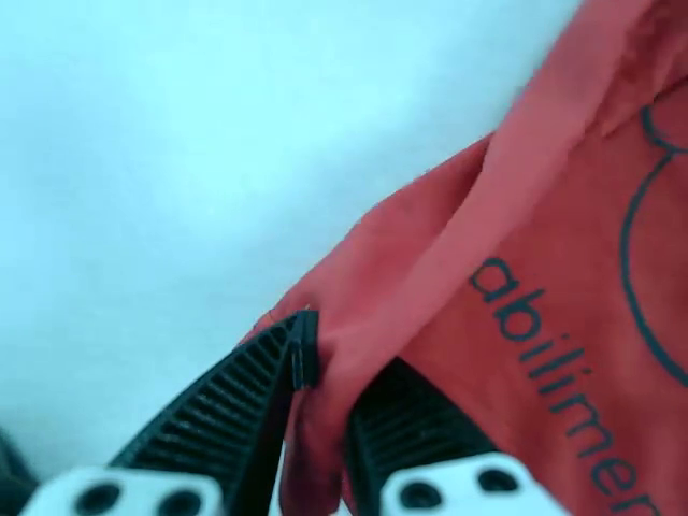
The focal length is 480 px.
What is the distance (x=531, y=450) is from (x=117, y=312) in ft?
0.506

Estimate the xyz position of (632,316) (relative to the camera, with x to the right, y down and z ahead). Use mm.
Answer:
(88, 17, 148)

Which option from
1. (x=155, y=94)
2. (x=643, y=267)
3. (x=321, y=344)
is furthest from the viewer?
(x=155, y=94)

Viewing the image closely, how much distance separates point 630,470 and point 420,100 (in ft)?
0.436

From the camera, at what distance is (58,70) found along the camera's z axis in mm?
181

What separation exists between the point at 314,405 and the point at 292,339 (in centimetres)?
1.6

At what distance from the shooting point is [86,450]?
7.65 inches

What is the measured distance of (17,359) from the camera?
0.196 m

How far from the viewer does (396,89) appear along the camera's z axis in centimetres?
15.9

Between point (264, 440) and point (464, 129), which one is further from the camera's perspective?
point (464, 129)

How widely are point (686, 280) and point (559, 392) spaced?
0.050m

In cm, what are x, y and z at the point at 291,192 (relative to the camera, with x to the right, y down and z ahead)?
(-1.8, -2.3, 16.8)

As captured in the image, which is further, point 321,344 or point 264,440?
point 321,344

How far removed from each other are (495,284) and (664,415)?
6.4 centimetres

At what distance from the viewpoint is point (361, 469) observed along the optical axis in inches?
3.49

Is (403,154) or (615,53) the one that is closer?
(615,53)

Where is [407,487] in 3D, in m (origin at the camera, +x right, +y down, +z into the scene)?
(0.010, 0.035, 0.075)

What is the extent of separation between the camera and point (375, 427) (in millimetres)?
93

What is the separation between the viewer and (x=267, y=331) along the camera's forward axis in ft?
0.392

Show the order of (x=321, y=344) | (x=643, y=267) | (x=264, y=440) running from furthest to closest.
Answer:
(x=643, y=267)
(x=321, y=344)
(x=264, y=440)

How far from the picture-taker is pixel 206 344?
18.0 cm

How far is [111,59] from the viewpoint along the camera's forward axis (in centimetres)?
17.6

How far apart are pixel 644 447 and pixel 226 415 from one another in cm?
13.1
